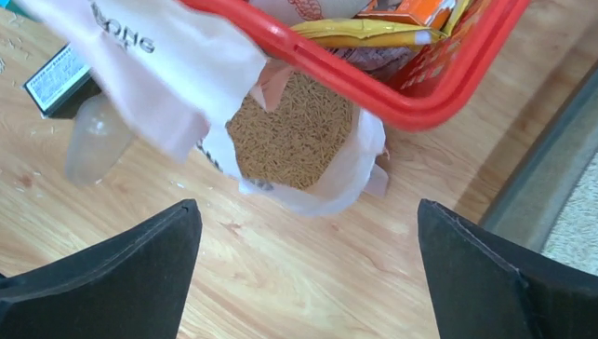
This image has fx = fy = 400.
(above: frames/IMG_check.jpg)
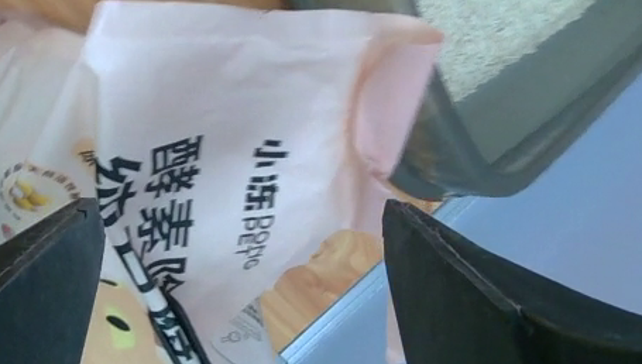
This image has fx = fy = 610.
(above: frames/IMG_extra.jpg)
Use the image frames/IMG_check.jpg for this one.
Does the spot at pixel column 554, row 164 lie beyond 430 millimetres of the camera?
no

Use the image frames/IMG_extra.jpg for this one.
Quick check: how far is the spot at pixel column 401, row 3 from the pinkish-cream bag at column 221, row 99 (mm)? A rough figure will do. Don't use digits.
one hundred seventeen millimetres

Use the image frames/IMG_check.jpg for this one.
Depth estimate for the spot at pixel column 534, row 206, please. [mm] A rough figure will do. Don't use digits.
two hundred ninety-nine millimetres

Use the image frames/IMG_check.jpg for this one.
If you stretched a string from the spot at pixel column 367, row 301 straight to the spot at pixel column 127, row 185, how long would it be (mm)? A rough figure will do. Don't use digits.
two hundred ninety-five millimetres

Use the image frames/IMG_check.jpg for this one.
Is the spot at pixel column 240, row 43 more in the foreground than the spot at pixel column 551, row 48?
yes

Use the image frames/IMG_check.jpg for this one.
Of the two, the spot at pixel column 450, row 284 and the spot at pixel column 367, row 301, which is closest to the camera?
the spot at pixel column 450, row 284

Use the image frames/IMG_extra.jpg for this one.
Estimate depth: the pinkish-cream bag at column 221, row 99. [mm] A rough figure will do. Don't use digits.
two hundred one millimetres

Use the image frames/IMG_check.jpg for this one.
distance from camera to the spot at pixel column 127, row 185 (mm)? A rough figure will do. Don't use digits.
four hundred sixty millimetres

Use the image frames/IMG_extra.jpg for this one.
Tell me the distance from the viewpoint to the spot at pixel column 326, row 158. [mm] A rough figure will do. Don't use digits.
two hundred thirty-five millimetres

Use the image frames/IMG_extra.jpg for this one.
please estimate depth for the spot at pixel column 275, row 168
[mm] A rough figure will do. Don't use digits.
two hundred twenty-eight millimetres

